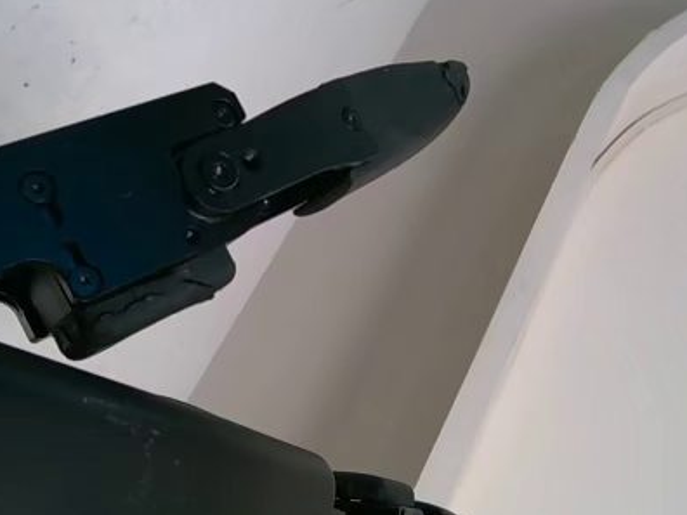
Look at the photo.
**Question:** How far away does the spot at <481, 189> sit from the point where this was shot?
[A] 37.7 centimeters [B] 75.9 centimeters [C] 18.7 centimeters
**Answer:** B

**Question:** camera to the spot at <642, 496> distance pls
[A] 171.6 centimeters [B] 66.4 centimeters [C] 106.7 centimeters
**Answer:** B

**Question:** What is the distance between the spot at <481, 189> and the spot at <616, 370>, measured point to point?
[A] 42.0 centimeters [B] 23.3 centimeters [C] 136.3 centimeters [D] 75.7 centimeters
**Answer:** B

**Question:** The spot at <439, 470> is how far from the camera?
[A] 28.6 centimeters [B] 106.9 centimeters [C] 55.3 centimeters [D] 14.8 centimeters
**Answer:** C

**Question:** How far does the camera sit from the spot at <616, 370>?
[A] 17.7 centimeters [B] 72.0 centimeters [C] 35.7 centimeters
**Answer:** B

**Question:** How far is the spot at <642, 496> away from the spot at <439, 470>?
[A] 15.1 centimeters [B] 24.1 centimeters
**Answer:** B

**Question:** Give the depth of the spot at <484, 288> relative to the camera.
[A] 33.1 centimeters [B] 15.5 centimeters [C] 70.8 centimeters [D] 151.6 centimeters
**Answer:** C

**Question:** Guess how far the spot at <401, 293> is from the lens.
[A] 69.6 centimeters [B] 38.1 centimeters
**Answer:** A

